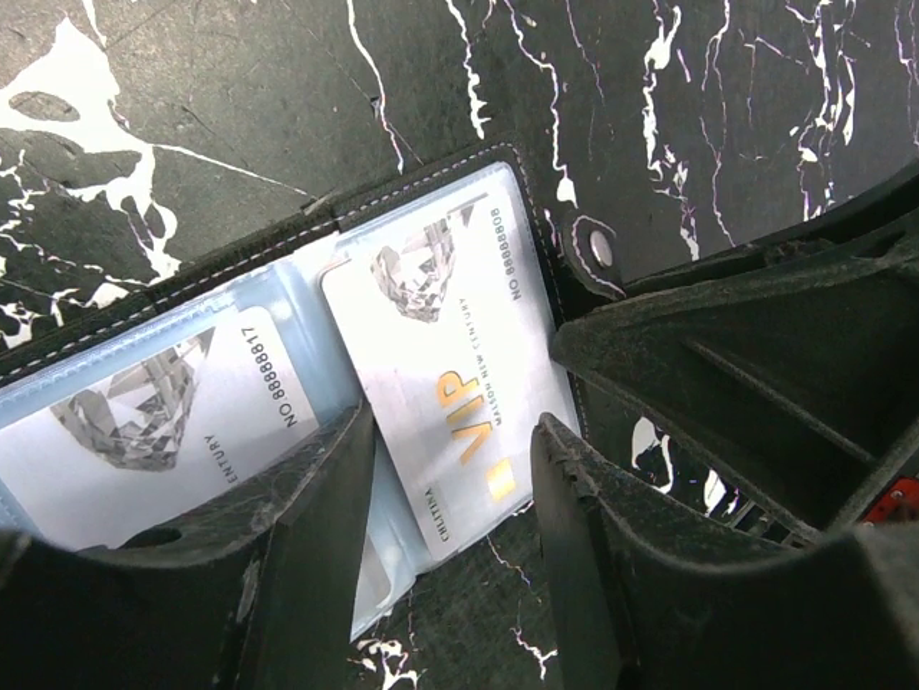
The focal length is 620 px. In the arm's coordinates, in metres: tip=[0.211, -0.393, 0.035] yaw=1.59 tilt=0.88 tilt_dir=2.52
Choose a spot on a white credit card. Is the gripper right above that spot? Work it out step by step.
White credit card: pixel (437, 288)
Spot straight below the gripper: (419, 411)
Gap right in the image: about 0.006 m
Gap up in the image: about 0.031 m
Image right, in the arm's axes = (cos(yaw), sin(yaw)) = (cos(1.59), sin(1.59)) = (-0.019, 1.000)
Image up, in the arm's axes = (-sin(yaw), cos(yaw)) = (-1.000, -0.019)
Move = gap right * image right + gap up * image up = 0.006 * (-0.019, 1.000) + 0.031 * (-1.000, -0.019) = (-0.031, 0.005) m
Goal = tip + move = (0.211, -0.393) + (-0.031, 0.005) = (0.180, -0.388) m
Distance to move = sqrt((-0.031)^2 + 0.005^2) = 0.031 m
Lined up (within 0.02 m)? 0.031 >= 0.02, so no
